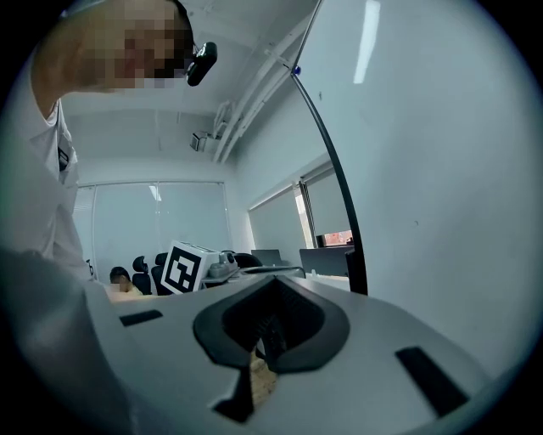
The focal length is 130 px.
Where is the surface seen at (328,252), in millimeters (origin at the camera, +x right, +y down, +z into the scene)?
(456, 313, 983)

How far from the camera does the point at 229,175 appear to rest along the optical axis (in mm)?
2386

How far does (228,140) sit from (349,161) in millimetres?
2280

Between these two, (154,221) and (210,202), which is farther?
(210,202)

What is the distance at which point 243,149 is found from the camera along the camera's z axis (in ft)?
7.076

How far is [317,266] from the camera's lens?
3.443 feet

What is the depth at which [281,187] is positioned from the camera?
5.182 ft

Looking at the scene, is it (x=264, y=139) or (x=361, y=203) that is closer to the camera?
(x=361, y=203)

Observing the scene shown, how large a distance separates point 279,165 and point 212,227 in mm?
1493

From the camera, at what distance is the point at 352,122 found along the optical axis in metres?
0.178

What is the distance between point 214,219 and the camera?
2093 mm

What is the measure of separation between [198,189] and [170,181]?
0.485 m

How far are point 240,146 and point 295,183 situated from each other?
1.487m

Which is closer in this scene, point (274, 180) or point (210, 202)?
point (274, 180)

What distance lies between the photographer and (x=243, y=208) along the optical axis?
2421 millimetres

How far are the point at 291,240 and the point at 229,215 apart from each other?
1255 millimetres

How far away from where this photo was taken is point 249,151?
196.3 cm

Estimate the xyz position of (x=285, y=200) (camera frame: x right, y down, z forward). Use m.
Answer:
(0.156, -0.177, 1.628)

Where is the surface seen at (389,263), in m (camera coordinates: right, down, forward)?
(0.189, 0.080, 0.159)

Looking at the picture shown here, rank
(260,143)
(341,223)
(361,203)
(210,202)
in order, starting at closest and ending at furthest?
(361,203) → (341,223) → (260,143) → (210,202)

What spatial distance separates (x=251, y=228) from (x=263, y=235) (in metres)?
0.402

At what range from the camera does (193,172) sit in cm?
201.0

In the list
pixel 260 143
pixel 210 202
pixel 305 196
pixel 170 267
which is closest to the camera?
pixel 170 267
